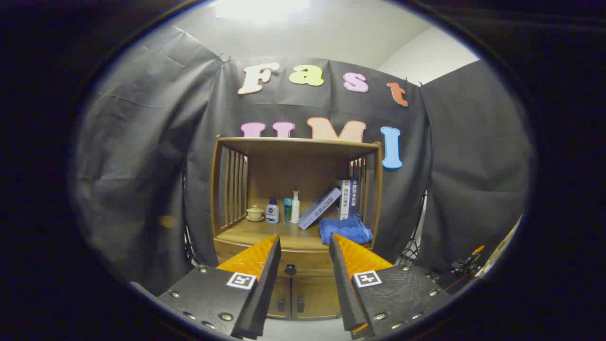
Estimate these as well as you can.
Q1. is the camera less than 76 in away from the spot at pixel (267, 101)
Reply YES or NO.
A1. YES.

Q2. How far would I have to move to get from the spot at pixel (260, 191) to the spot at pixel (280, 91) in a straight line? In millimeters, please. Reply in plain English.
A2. The spot at pixel (260, 191) and the spot at pixel (280, 91) sit about 720 mm from each other.

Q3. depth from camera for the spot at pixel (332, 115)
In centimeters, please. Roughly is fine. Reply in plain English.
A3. From the viewpoint of this photo, the spot at pixel (332, 115) is 86 cm away.

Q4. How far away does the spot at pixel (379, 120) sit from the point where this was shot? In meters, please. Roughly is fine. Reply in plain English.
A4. Seen from the camera, the spot at pixel (379, 120) lies at a depth of 0.90 m.

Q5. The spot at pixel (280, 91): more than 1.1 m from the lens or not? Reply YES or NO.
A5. NO.

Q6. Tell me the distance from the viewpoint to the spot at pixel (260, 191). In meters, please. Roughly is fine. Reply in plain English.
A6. Measured from the camera, the spot at pixel (260, 191) is 0.80 m away.

